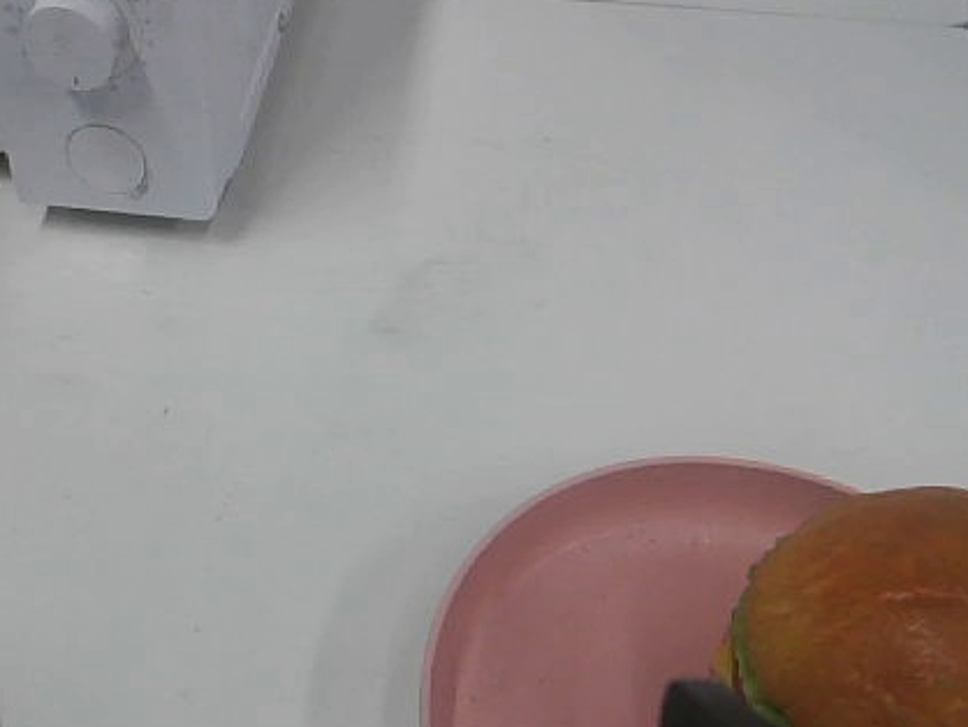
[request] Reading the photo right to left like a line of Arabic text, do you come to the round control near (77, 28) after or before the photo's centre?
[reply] After.
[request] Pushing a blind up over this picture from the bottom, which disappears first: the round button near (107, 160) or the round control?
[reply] The round button.
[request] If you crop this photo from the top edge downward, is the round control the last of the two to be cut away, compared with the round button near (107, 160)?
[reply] No.
